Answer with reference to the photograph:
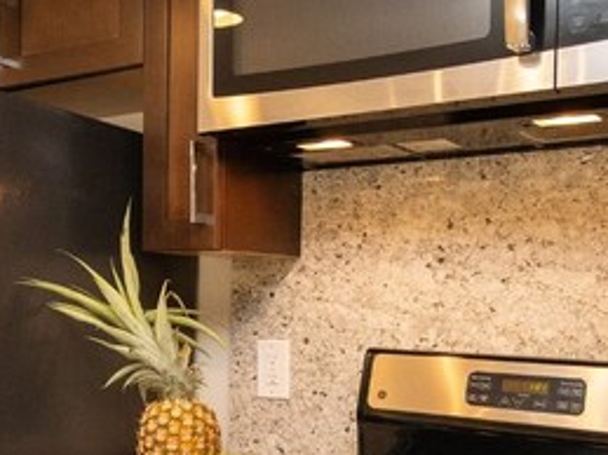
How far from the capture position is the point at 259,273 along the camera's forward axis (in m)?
2.01

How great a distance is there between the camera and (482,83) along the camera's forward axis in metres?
1.33

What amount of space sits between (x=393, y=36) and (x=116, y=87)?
38.8 inches

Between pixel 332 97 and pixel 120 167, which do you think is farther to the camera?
pixel 120 167

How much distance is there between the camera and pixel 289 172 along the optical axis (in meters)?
1.93

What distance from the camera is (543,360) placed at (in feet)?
5.18

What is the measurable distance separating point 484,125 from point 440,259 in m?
0.37

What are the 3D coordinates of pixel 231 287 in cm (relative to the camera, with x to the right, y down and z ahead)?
(-17, 14, 204)

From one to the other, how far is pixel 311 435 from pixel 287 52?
848 mm

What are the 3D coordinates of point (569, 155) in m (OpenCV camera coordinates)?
(0.49, -0.13, 1.69)

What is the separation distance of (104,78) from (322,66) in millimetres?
656

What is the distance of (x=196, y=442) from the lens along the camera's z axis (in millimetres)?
1547

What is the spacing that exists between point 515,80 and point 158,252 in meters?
0.81

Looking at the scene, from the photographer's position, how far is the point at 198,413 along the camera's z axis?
5.17 ft

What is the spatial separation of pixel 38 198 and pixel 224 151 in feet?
1.21

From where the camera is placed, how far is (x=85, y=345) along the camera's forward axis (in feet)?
5.63

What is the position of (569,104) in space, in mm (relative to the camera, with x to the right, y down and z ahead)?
(398, -181, 1378)

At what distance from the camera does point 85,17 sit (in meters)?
1.91

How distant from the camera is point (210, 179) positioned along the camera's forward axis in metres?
1.69

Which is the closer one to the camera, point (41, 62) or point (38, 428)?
point (38, 428)
